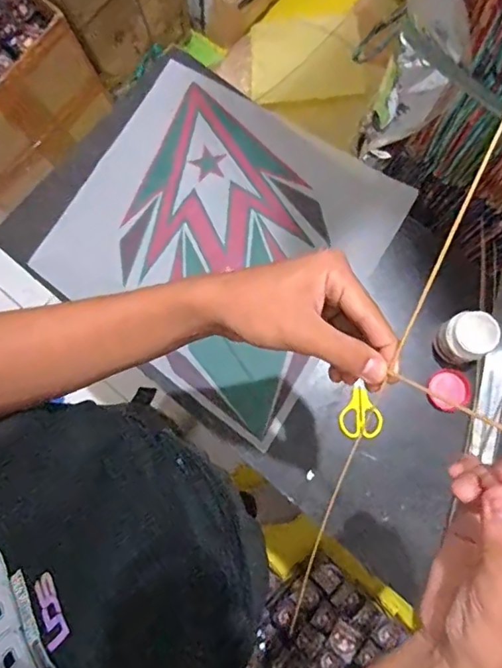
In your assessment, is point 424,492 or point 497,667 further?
point 424,492

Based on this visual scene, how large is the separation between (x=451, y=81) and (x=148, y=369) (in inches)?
20.44

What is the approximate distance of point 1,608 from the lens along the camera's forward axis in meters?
0.220

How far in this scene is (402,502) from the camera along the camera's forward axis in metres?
0.628

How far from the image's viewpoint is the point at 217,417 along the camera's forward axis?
2.189 ft

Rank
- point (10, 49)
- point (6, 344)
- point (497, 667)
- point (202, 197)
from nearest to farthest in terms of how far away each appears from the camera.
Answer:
point (497, 667) → point (6, 344) → point (202, 197) → point (10, 49)

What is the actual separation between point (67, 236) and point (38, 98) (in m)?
0.659

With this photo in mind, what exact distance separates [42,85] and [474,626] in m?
1.305

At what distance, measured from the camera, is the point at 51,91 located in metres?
1.190

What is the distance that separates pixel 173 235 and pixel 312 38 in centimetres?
117.1

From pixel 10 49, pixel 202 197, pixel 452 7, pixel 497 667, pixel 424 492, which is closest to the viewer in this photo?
pixel 497 667

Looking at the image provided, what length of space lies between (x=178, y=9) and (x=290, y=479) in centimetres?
134.4

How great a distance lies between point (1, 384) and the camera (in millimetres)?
359

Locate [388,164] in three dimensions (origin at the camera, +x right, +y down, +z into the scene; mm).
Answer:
(214, -264, 773)

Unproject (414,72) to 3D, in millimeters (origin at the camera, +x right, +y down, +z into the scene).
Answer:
(201, -322, 607)

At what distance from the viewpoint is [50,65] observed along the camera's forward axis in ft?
3.764

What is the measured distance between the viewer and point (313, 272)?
337mm

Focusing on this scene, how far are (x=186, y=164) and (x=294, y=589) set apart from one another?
1.016m

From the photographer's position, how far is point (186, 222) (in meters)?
0.705

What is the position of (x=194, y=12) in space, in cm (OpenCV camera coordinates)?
(-17.4, -99.1, 152.8)

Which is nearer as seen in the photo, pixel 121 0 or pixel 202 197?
pixel 202 197

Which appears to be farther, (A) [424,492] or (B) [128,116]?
(B) [128,116]

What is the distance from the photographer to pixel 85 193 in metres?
0.725
